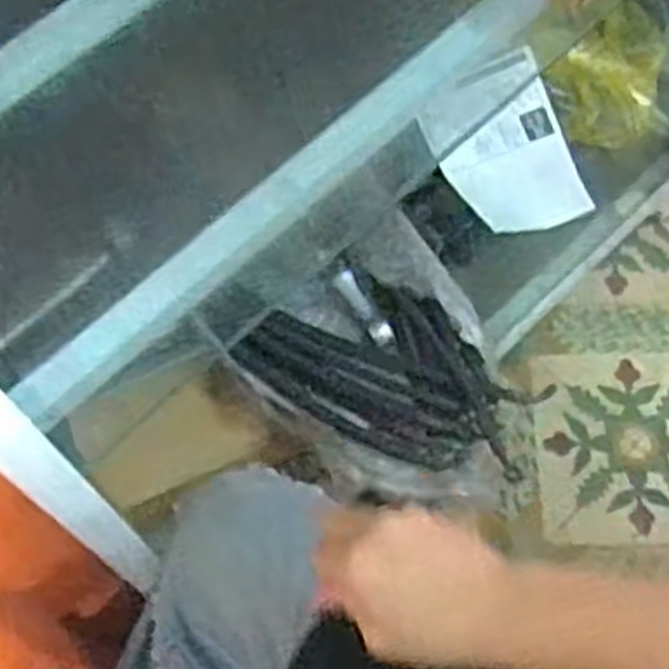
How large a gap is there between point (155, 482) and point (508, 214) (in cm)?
45.2

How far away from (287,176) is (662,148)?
568 millimetres

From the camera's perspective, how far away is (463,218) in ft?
3.538

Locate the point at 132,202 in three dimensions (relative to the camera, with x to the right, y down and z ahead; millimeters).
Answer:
(-199, -131, 1044)

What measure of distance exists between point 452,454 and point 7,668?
43.0cm

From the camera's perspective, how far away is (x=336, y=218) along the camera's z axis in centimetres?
100.9

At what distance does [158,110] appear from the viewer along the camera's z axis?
3.401 ft

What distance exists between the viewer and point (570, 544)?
3.509 feet

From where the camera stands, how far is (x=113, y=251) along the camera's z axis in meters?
1.046

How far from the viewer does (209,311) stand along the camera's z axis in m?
0.974

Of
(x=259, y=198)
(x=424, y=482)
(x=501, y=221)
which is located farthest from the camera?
(x=501, y=221)

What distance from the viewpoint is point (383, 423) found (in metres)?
0.950

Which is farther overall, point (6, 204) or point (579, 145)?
point (579, 145)

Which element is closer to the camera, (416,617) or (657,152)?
(416,617)

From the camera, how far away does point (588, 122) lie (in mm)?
1129

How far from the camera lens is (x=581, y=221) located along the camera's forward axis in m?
1.106

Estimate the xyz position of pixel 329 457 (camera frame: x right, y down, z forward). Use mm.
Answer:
(-4, 114, 950)

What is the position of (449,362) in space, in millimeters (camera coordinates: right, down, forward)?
(108, 26, 966)

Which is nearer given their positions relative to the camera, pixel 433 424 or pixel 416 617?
pixel 416 617

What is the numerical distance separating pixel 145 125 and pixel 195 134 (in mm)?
52

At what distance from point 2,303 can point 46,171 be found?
0.133 meters

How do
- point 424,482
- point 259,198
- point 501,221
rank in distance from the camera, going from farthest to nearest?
point 501,221 → point 424,482 → point 259,198

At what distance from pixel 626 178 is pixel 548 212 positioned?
4.50 inches
